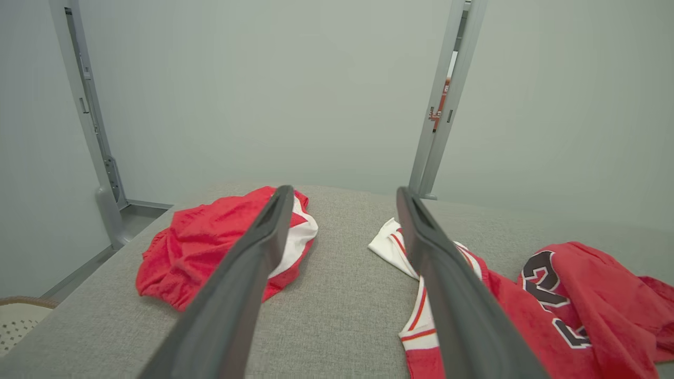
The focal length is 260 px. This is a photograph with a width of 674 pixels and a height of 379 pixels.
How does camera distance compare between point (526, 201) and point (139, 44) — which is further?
point (526, 201)

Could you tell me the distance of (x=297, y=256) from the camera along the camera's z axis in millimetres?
262

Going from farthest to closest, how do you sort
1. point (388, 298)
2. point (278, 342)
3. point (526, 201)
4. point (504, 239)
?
point (526, 201) > point (504, 239) > point (388, 298) > point (278, 342)

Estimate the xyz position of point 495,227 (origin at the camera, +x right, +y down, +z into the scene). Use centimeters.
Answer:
(25.9, 7.5, 41.5)

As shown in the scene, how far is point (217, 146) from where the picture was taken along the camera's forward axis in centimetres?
77.1

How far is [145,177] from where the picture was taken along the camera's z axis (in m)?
0.828

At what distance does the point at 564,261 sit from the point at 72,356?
0.454 meters

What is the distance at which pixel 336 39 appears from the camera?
636 millimetres

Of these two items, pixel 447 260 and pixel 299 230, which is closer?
pixel 447 260

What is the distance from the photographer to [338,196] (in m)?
0.465

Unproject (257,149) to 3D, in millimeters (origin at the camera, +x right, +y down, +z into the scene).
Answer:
(-235, -96, 767)

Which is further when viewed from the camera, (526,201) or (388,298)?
(526,201)

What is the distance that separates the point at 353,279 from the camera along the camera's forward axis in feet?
0.934

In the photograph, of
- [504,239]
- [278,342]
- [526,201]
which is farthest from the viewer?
[526,201]

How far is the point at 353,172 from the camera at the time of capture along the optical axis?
78.1 centimetres

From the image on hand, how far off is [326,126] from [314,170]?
14.2 centimetres

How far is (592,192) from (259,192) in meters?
0.981

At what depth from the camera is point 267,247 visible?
7.9 centimetres

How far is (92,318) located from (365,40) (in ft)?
2.280

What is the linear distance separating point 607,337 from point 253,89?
0.769 meters

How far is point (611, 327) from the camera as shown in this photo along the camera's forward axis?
0.195 metres

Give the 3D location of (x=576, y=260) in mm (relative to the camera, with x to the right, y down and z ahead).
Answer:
(247, 82, 254)

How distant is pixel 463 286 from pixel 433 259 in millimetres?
12
